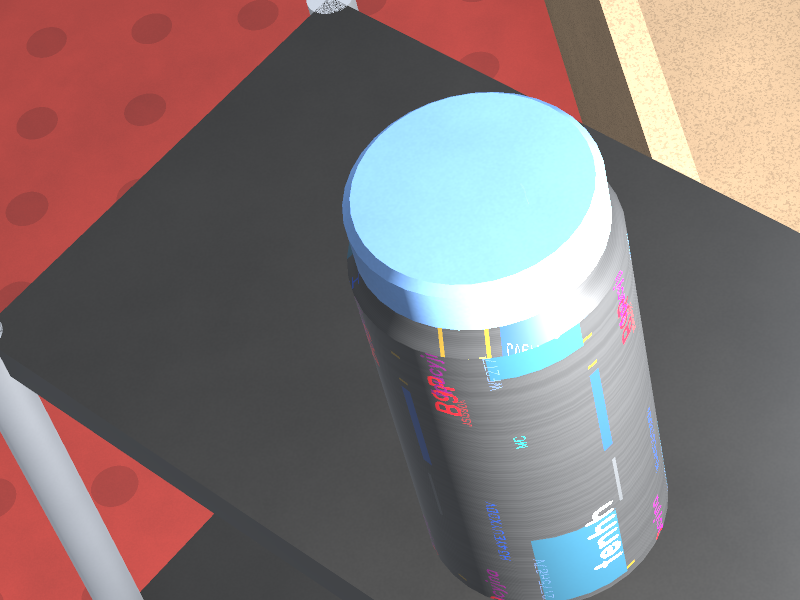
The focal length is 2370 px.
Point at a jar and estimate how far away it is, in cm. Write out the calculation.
Position in the image: (509, 343)
Edge pixels: (378, 370), (641, 327)
Apparent size = sqrt((641 - 378)^2 + (370 - 327)^2) = 266 px
True size ≈ 5.9 cm
Distance = focal length * true size / apparent size = 2370 * 5.9 / 266 = 52.6 cm
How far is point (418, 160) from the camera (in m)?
0.51
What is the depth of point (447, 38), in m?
1.16
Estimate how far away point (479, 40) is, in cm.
115.8
